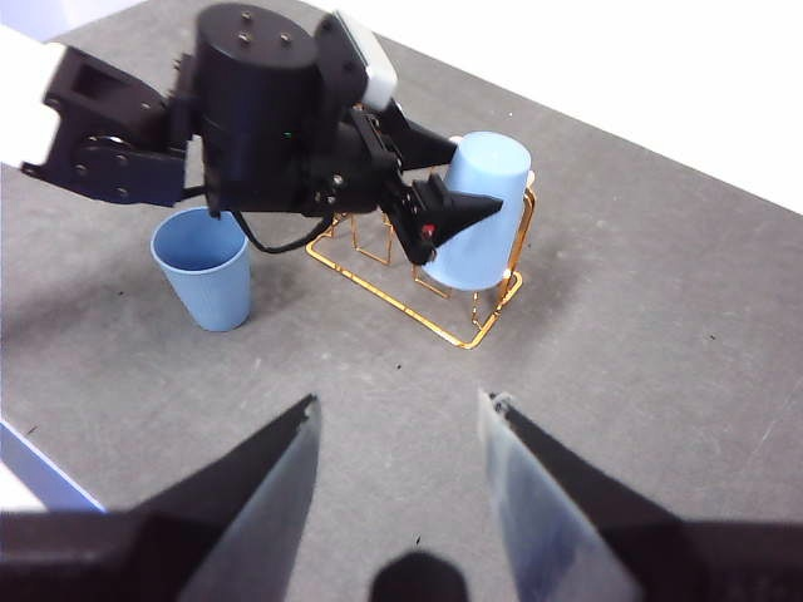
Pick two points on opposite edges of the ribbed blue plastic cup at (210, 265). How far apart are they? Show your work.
Physical size ≈ 12.0 cm
Edge pixels: (178, 213), (244, 319)
Apparent size = √((244 - 178)² + (319 - 213)²) = 125 px
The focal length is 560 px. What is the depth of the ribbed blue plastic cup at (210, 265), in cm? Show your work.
Distance = focal length × physical size / apparent size = 560 × 12.0 / 125 = 53.8 cm
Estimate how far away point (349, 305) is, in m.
0.604
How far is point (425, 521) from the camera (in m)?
0.475
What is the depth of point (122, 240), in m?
0.629
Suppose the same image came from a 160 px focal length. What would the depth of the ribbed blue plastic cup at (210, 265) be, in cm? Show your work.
Distance = focal length × physical size / apparent size = 160 × 12.0 / 125 = 15.4 cm
